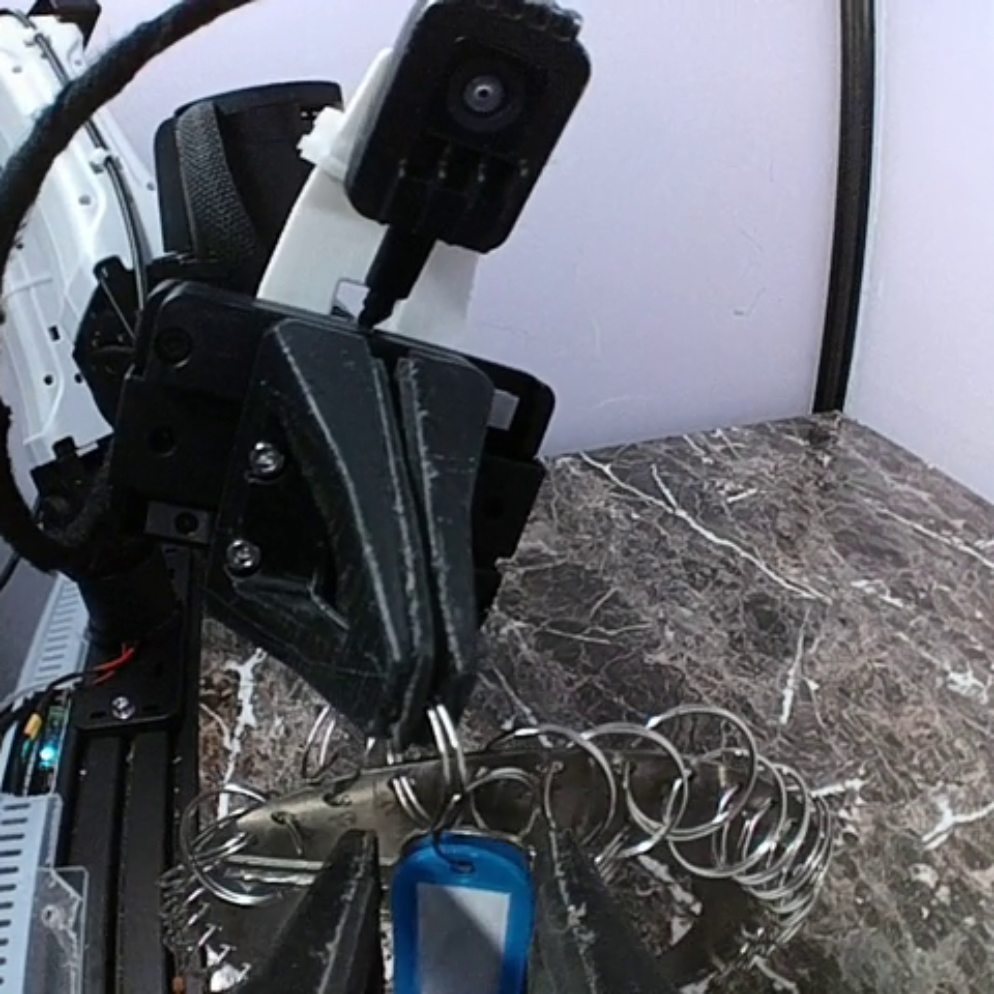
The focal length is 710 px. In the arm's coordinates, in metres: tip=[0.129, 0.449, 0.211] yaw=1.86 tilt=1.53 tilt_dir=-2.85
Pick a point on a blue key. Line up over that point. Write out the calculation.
Blue key: pixel (460, 891)
Where the gripper would land: (454, 859)
Offset right in the picture ≈ 0.000 m
Offset up in the picture ≈ -0.005 m
Picture right, in the arm's axes = (cos(yaw), sin(yaw)) = (cos(1.86), sin(1.86)) = (-0.285, 0.958)
Picture up, in the arm's axes = (-sin(yaw), cos(yaw)) = (-0.958, -0.285)
Move = offset right × picture right + offset up × picture up = 0.000 × (-0.285, 0.958) + (-0.005) × (-0.958, -0.285) = (0.005, 0.001) m
Target = tip + move = (0.129, 0.449) + (0.005, 0.001) = (0.134, 0.450) m
Distance to move = √(0.005² + 0.001²) = 0.005 m
Already lined up (within 0.02 m)? 0.005 < 0.02, so yes
